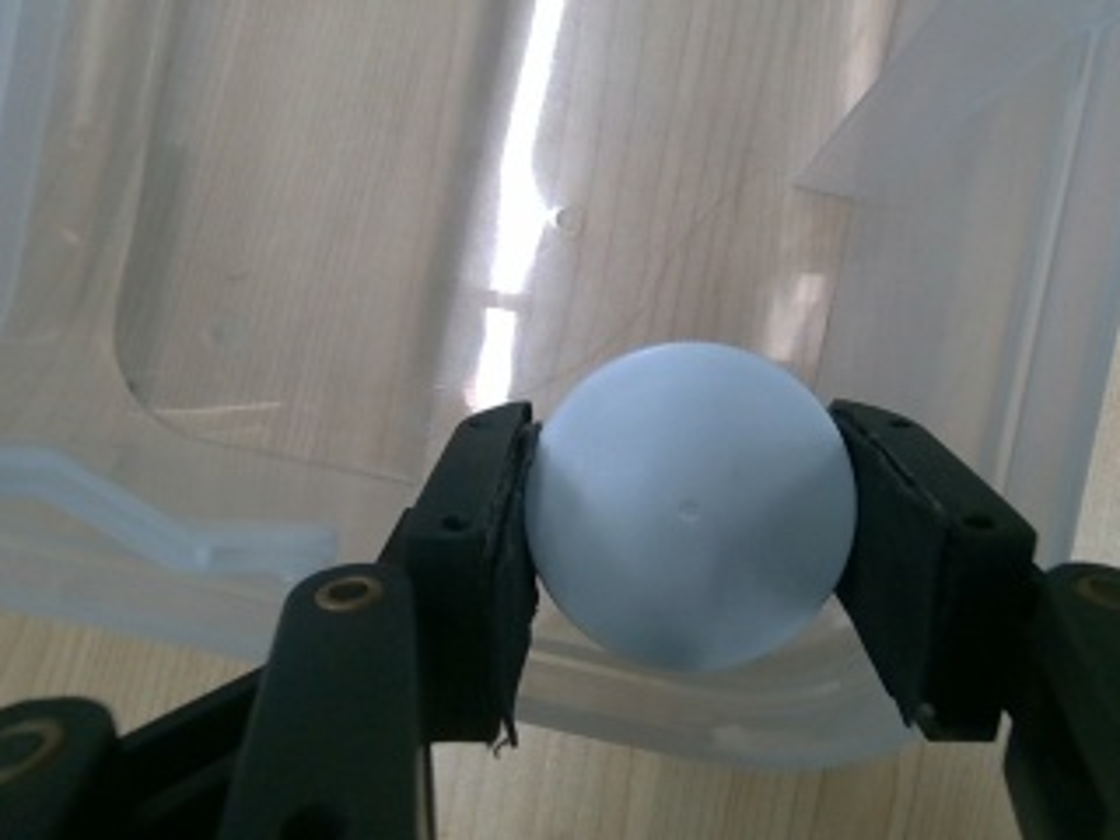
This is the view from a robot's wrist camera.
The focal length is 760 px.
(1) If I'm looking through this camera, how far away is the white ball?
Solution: 8.6 centimetres
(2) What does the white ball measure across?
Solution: 3.9 centimetres
